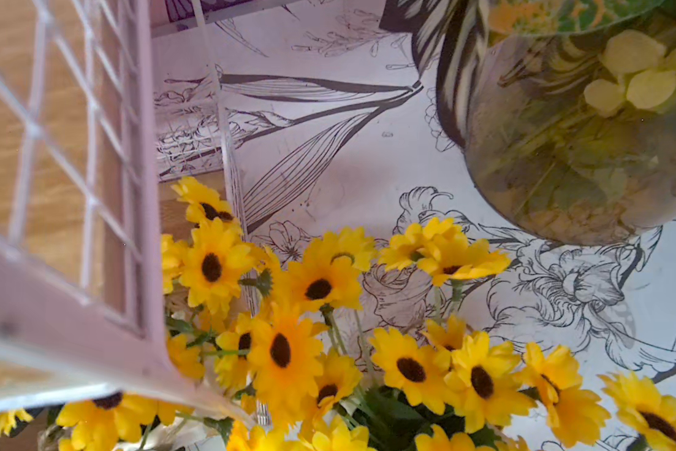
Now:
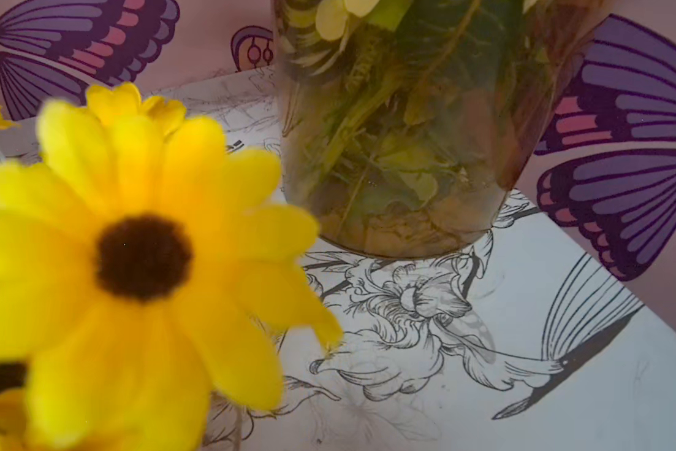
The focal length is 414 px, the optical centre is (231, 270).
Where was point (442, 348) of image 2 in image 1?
[591, 330]
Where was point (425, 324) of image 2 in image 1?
[580, 308]
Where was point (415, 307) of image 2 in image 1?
[574, 292]
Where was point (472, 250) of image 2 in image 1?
[637, 241]
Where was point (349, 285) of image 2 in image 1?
[519, 264]
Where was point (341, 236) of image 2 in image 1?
[519, 215]
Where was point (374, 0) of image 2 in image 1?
[659, 99]
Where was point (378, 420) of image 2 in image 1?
hidden
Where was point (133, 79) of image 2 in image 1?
out of view
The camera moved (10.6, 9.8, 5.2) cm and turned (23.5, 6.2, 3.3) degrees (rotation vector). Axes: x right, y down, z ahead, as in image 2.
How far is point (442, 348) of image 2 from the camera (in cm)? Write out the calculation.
Match in image 1: (591, 330)
Lens distortion: small
Corrected for the turn = (591, 330) rotated by (-23.5, -6.2, -3.3) degrees = (569, 488)
Shift in y = 488 - 348 = 140 px
Pixels from centre = 488 - 270 = 218 px
Depth = (focal length * move down - pixels from centre * move ahead) / shift = (414 * 9.8 - 218 * 5.2) / 140 = (4057.2 - 1133.6) / 140 = 2923.6 / 140 = 20.9 cm
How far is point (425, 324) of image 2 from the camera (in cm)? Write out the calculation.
Match in image 1: (580, 308)
Lens distortion: small
Corrected for the turn = (580, 308) rotated by (-23.5, -6.2, -3.3) degrees = (550, 464)
Shift in y = 464 - 324 = 140 px
Pixels from centre = 464 - 270 = 194 px
Depth = (focal length * move down - pixels from centre * move ahead) / shift = (414 * 9.8 - 194 * 5.2) / 140 = (4057.2 - 1008.8) / 140 = 3048.4 / 140 = 21.8 cm
